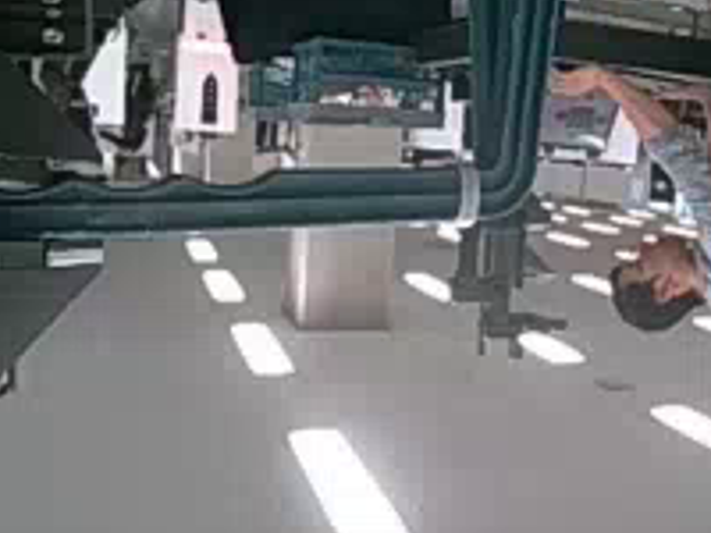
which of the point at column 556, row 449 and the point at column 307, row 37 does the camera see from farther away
the point at column 556, row 449
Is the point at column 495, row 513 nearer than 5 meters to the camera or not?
yes
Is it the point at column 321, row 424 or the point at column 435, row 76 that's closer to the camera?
the point at column 435, row 76
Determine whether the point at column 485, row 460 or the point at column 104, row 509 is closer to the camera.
the point at column 104, row 509
